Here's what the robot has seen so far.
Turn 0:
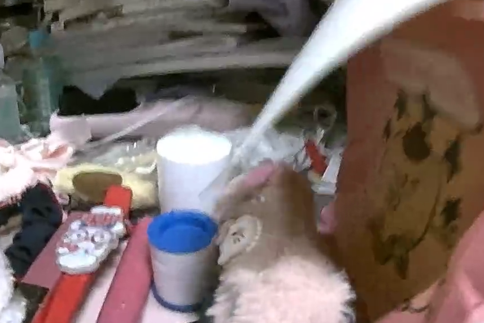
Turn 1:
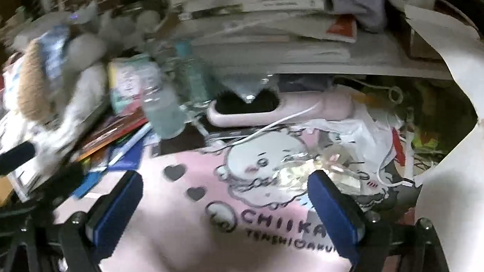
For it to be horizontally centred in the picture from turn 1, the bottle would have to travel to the right.
